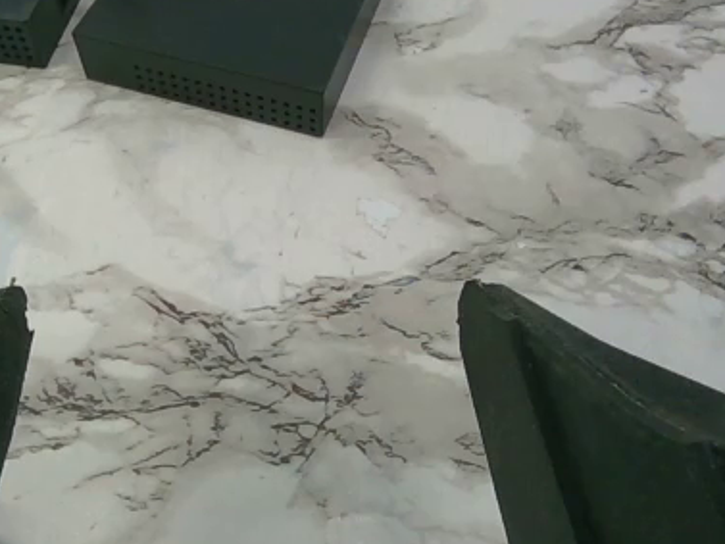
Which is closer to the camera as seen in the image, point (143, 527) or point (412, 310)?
point (143, 527)

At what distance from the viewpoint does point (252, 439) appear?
0.728ft

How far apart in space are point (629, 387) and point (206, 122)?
0.22 meters

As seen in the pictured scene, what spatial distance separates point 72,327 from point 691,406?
0.19 meters

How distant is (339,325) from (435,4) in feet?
0.51

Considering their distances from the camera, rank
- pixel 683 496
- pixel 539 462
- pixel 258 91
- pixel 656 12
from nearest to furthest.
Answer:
pixel 683 496 < pixel 539 462 < pixel 258 91 < pixel 656 12

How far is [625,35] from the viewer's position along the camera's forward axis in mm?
314

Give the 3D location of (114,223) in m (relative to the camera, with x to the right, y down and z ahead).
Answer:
(-0.086, -0.017, 0.255)

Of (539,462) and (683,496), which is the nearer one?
(683,496)

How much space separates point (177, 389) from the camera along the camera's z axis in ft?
0.75

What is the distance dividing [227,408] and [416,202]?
0.317ft

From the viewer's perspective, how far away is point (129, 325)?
0.776 feet

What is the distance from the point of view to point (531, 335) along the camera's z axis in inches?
4.61

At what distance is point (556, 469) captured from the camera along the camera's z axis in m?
0.11

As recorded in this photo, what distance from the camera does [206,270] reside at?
248 mm

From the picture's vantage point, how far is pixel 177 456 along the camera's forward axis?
0.22 meters

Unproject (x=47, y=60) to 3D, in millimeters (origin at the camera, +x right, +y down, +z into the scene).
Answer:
(-128, -86, 288)

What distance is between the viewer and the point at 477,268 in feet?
0.84

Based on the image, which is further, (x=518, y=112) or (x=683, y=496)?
(x=518, y=112)

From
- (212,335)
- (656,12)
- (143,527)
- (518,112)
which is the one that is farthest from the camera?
(656,12)

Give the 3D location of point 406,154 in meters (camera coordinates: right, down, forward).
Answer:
(0.016, -0.043, 0.277)

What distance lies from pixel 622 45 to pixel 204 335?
0.674ft

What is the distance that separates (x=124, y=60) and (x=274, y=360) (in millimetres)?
129
